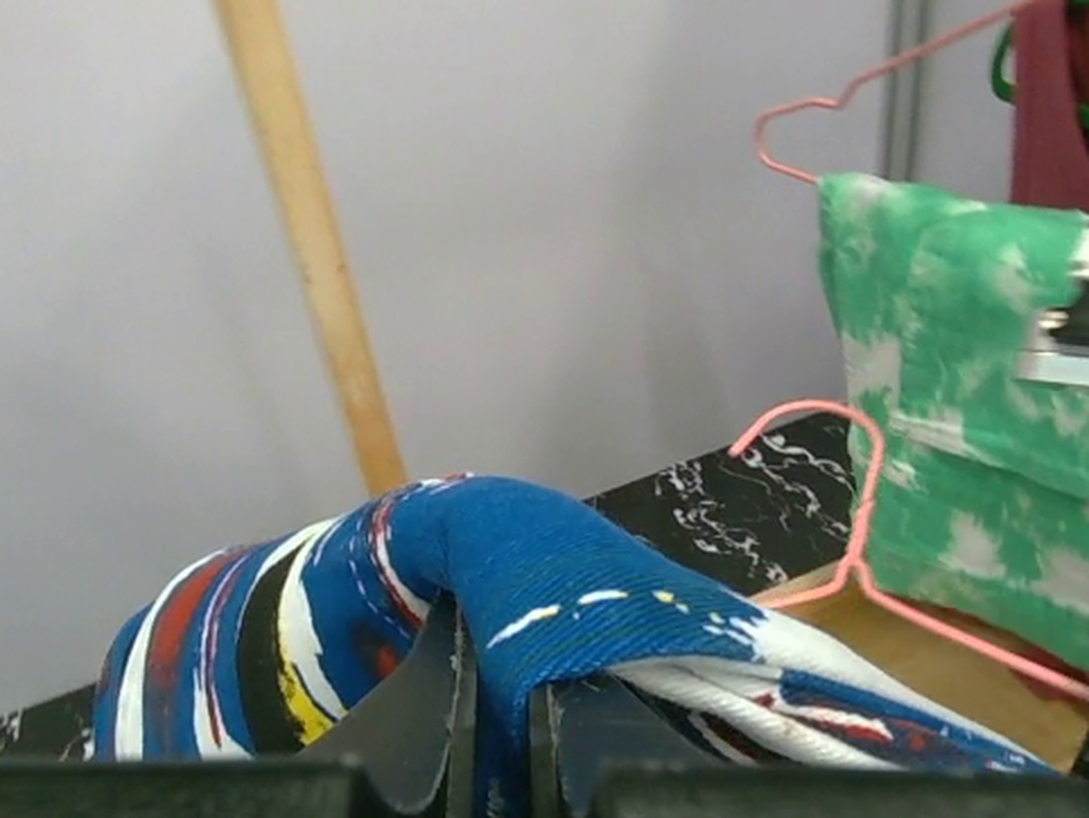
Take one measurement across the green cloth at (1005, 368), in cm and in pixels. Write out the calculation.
Actual span ≈ 26.9 cm
Endpoints: (979, 205), (1052, 651)
Span in pixels = √((1052 - 979)² + (651 - 205)²) = 452 px
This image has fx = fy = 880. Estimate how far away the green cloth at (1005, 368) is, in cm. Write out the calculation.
Distance from the camera = focal length · actual span / span in pixels = 880 · 26.9 / 452 = 52.4 cm
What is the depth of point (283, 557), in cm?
18.4
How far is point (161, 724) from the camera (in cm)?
19.9
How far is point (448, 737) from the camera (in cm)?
8.6
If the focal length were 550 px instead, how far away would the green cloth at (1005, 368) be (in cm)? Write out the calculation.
Distance from the camera = focal length · actual span / span in pixels = 550 · 26.9 / 452 = 32.7 cm
